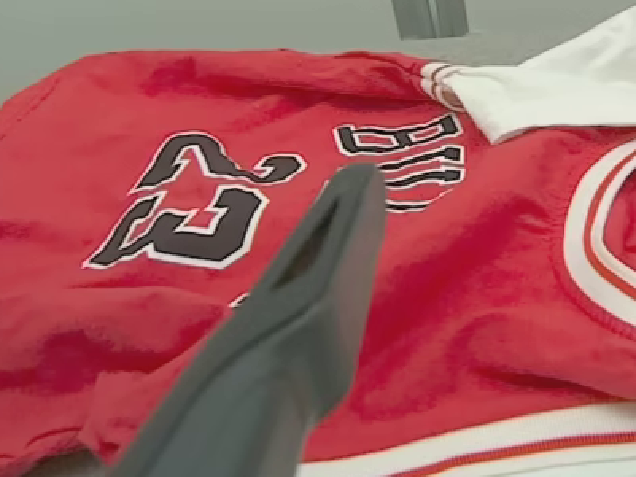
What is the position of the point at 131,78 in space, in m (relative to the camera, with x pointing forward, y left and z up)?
(0.489, 0.107, 0.094)

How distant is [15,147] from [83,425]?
8.39 inches

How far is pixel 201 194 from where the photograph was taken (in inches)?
13.82

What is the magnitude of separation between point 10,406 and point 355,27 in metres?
0.61

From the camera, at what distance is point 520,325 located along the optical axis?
0.25 m

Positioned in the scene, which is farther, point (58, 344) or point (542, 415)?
point (58, 344)

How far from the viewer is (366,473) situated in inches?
9.56

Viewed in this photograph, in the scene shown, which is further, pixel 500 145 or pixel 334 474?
pixel 500 145

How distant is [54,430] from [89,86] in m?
0.27

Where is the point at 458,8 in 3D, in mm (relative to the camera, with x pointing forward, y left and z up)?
(785, -141, 235)

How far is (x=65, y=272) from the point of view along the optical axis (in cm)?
35.5

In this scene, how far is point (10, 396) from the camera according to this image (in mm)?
303

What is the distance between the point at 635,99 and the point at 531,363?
0.489ft

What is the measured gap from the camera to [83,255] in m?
0.36

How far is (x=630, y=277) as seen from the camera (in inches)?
9.55

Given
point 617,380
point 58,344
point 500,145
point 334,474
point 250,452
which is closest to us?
point 250,452

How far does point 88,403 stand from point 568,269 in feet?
0.53

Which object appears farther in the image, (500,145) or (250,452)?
(500,145)

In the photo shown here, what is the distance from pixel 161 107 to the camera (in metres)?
0.46

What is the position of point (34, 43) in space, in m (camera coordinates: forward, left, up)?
(0.960, 0.314, 0.223)

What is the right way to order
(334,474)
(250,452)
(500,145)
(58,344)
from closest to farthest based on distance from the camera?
(250,452) → (334,474) → (58,344) → (500,145)

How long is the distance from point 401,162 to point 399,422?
5.45 inches

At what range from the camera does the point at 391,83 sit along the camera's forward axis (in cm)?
39.3
